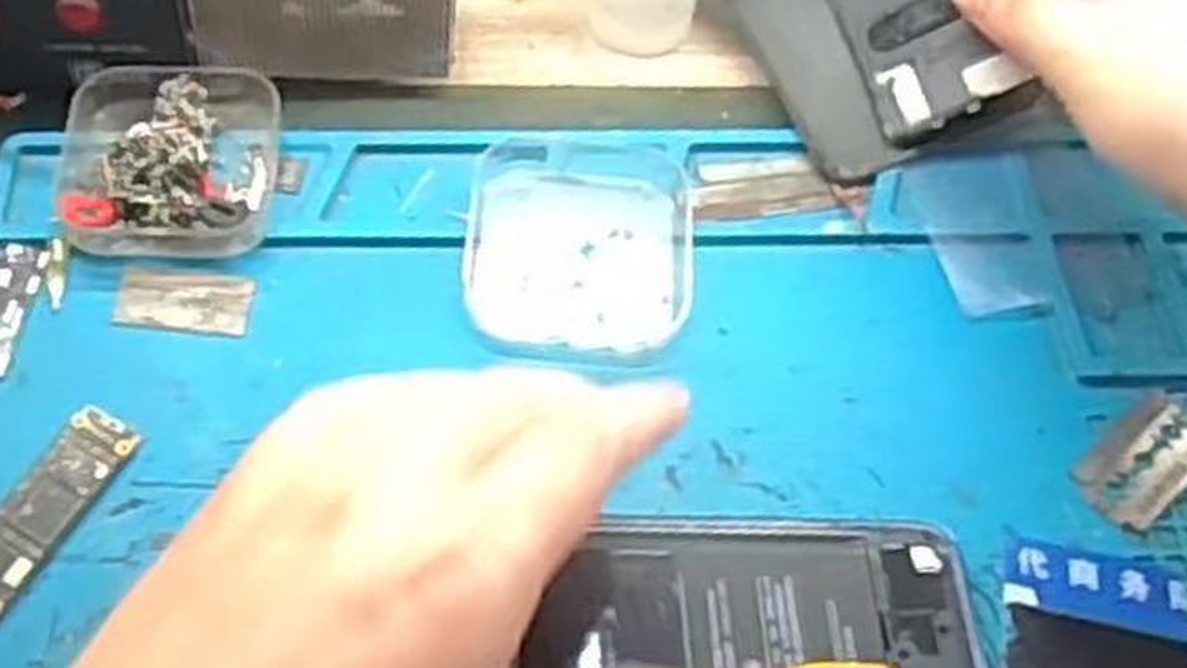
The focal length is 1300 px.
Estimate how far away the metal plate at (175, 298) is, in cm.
37.0
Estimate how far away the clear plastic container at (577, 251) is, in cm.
37.8
